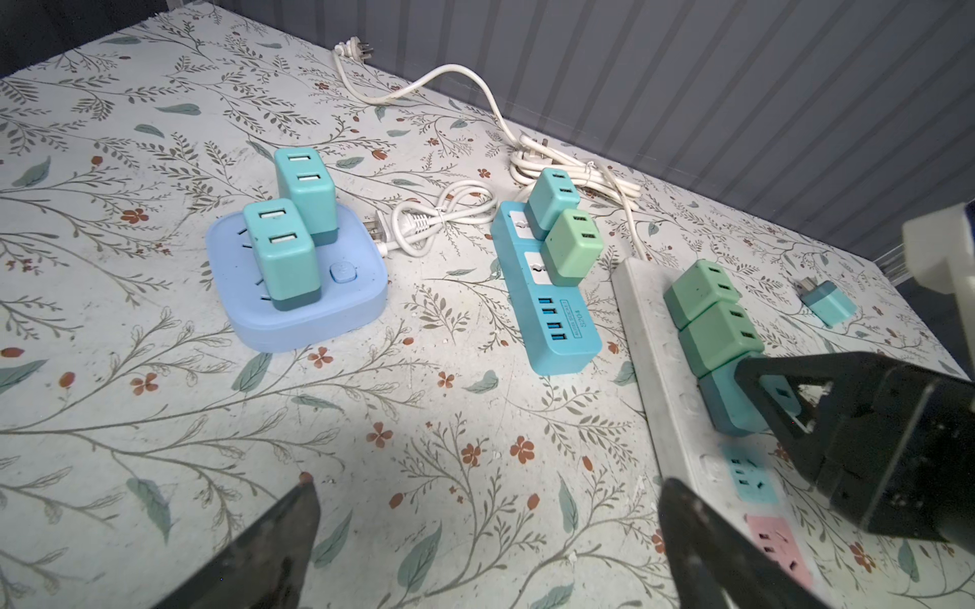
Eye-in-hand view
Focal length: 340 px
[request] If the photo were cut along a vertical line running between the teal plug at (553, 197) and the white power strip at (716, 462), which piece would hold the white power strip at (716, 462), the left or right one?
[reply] right
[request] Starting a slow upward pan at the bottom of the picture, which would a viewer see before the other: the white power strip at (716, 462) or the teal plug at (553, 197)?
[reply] the white power strip
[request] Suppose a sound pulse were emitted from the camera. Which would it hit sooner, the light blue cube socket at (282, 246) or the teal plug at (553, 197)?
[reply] the light blue cube socket
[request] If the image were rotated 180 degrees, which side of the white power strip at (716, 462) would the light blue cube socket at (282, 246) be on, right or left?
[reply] right
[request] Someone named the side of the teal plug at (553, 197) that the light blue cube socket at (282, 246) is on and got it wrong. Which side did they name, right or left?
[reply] right
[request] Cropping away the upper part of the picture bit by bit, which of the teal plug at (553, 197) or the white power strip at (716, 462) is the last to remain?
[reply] the white power strip
